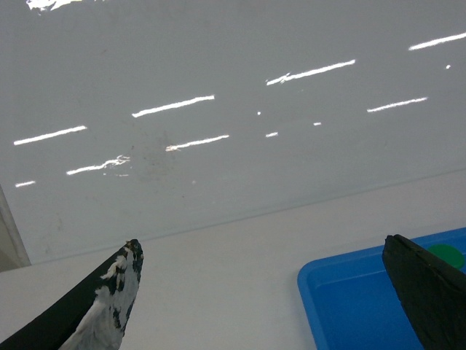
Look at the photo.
(1) How far the fingers are from the green button?
Solution: 0.357 m.
(2) How far the fingers are from the shallow blue tray?
Solution: 0.358 m.
